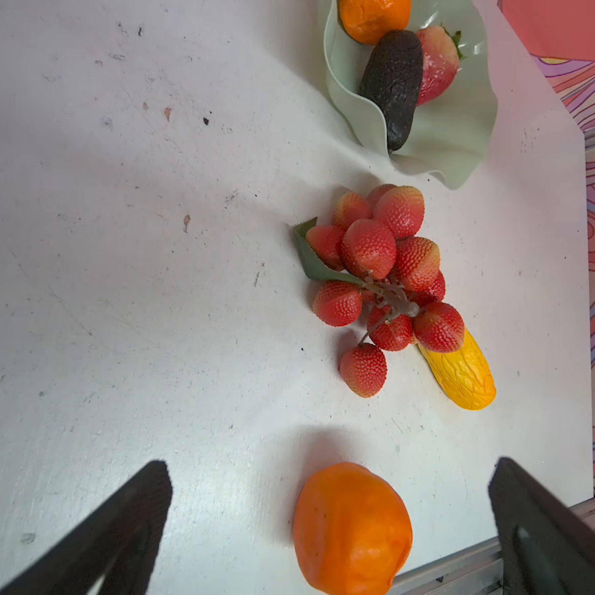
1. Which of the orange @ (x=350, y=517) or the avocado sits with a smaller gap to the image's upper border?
the avocado
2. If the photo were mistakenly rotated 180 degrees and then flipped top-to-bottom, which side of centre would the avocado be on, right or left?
left
